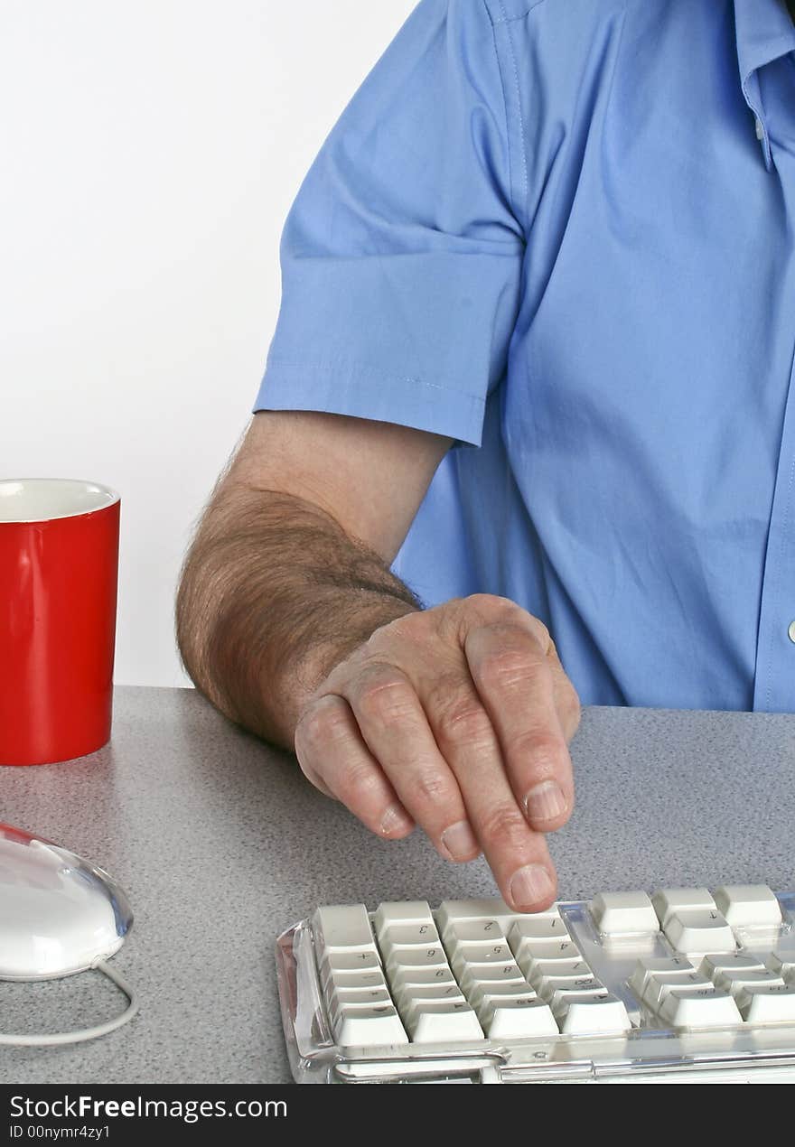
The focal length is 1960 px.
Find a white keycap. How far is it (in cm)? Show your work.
Position in the image: (700, 1010)
Endpoints: (659, 1008), (738, 1011)
Size in the image = sqrt((738 - 659)^2 + (1011 - 1008)^2) = 79 px
Physical size: about 1.8 cm
Depth = focal length * physical size / size in the image = 1960 * 1.8 / 79 = 44.7 cm
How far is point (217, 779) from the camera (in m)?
0.617
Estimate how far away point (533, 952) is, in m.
0.478
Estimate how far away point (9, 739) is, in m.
0.619
